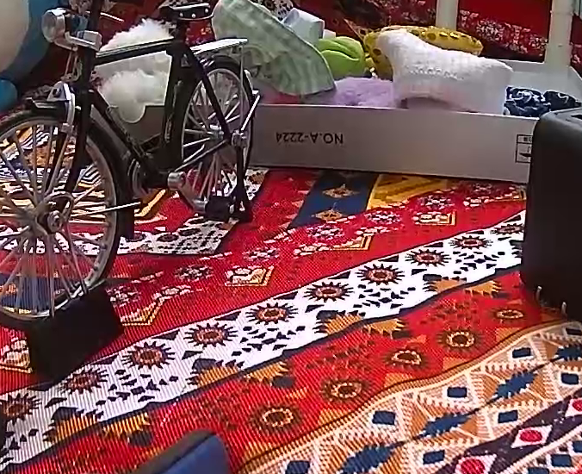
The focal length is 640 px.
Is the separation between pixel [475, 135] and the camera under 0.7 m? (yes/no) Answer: yes
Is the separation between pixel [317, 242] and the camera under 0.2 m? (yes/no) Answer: no
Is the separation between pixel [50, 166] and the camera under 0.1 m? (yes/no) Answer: no
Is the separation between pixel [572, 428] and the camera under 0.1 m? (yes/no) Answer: no
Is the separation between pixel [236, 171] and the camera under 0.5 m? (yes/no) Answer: yes
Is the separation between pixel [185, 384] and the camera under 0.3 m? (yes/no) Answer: yes
